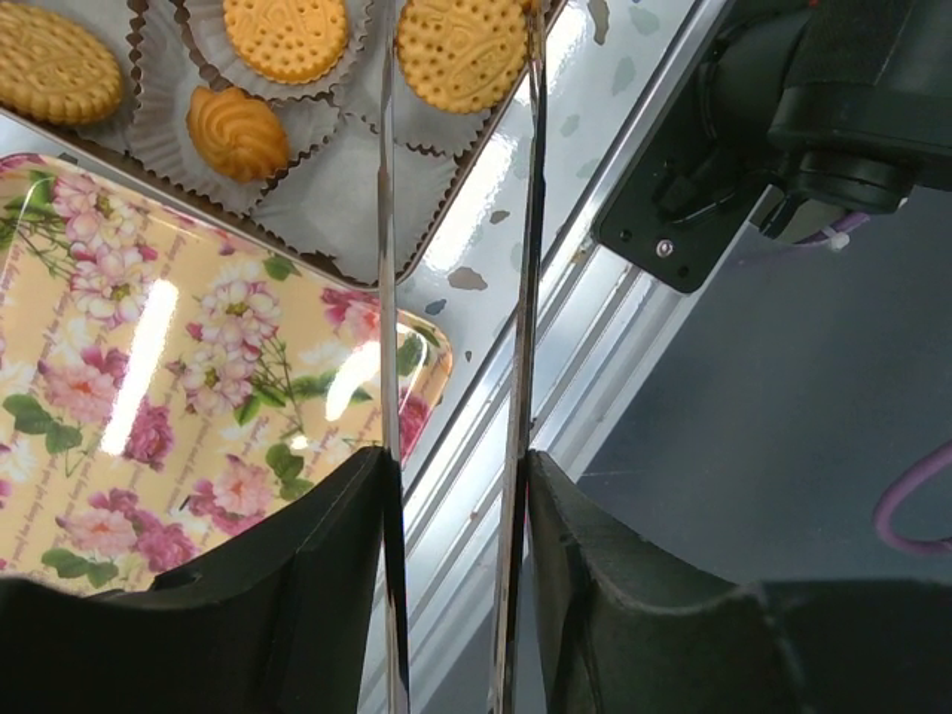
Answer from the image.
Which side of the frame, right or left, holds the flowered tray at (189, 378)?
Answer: left
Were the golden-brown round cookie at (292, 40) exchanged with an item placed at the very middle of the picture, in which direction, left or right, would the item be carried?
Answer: left
